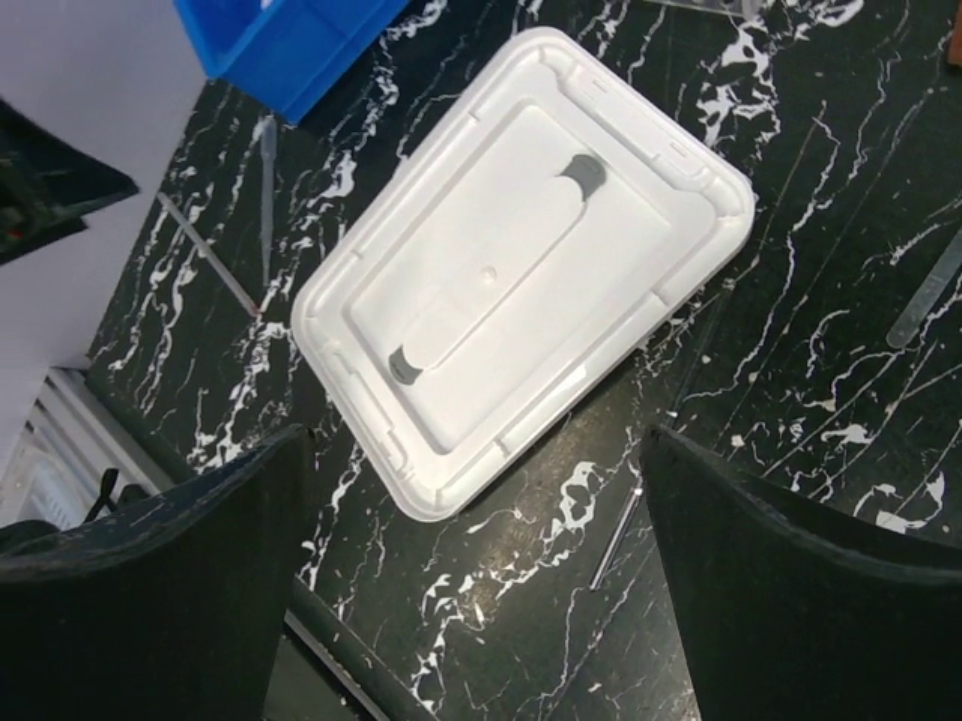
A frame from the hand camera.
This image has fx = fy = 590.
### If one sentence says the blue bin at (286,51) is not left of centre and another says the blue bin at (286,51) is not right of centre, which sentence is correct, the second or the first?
the second

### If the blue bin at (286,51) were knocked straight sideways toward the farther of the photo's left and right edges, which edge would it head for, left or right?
right

